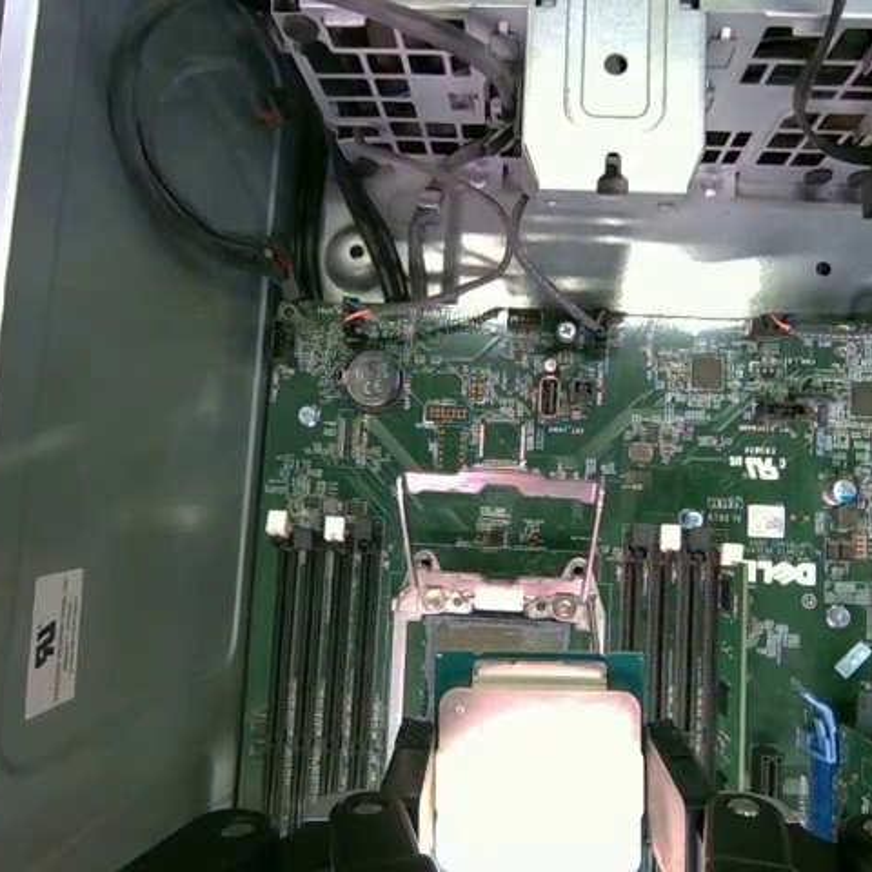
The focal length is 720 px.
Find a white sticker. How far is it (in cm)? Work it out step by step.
Position in the image: (51, 682)
Endpoints: (49, 709), (59, 573)
Apparent span = sqrt((59 - 49)**2 + (709 - 573)**2) = 136 px
True span ~ 3.0 cm
Distance from the camera = focal length * true span / apparent span = 720 * 3.0 / 136 = 15.9 cm
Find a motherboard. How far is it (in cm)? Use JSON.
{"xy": [827, 536], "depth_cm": 25.7}
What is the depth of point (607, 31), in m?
0.192
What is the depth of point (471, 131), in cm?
26.4
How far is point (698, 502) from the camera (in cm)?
26.0
